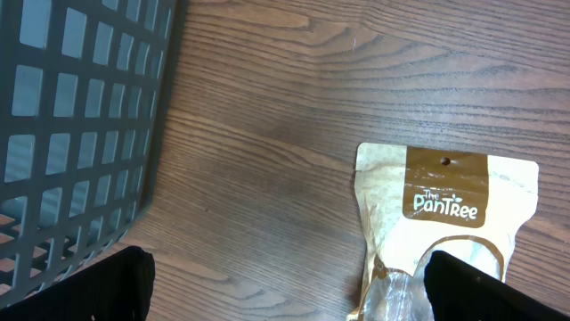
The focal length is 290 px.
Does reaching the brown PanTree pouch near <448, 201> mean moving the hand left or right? For the brown PanTree pouch near <448, 201>, it's right.
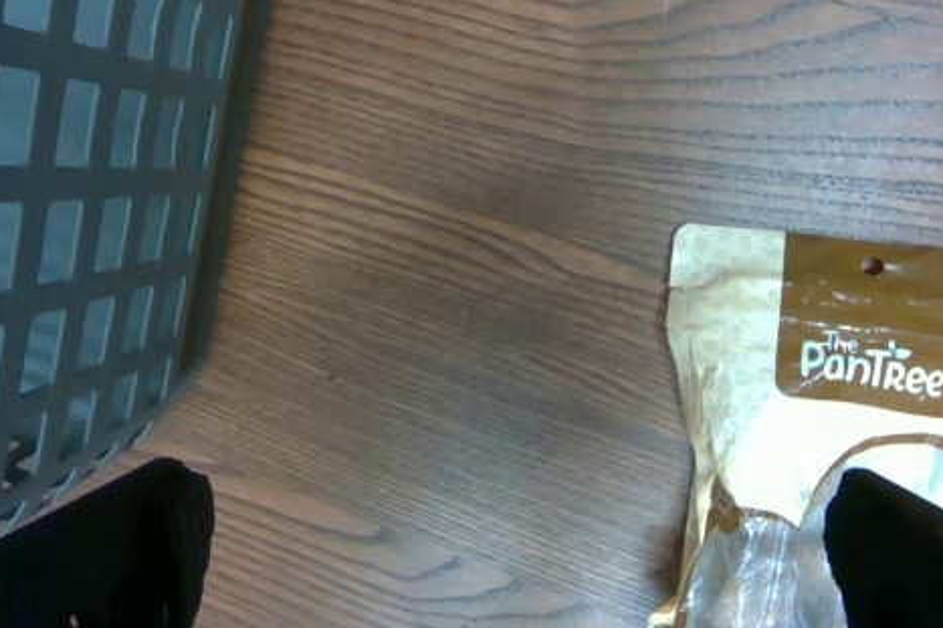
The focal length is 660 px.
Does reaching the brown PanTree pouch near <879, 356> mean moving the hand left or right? For the brown PanTree pouch near <879, 356>, it's right.
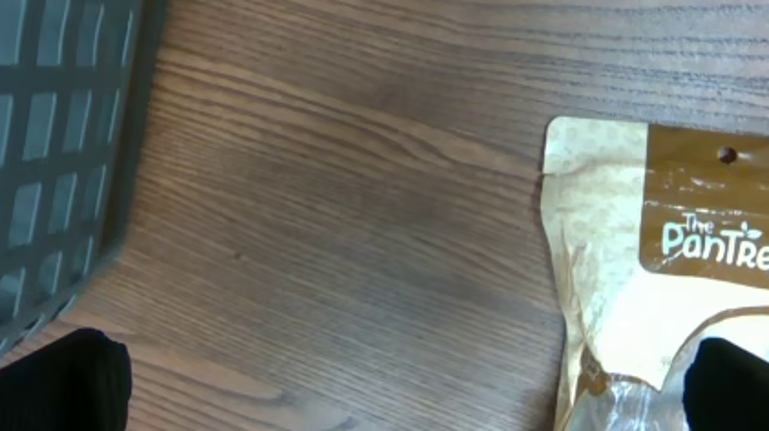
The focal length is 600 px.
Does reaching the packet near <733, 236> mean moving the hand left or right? For the packet near <733, 236>, it's right.
